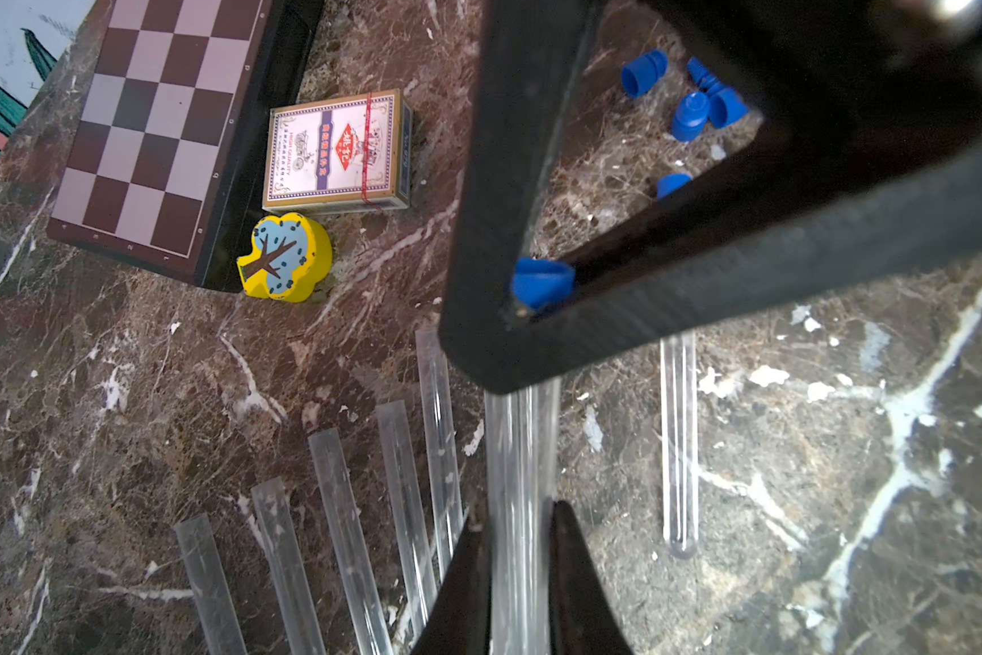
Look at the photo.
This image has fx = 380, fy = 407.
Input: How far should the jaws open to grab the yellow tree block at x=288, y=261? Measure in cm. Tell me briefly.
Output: The yellow tree block at x=288, y=261: about 4.9 centimeters.
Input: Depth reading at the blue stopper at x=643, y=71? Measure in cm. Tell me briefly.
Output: Somewhere near 18.8 centimeters.
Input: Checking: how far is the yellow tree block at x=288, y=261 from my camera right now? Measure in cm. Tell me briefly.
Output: Roughly 22.4 centimeters.
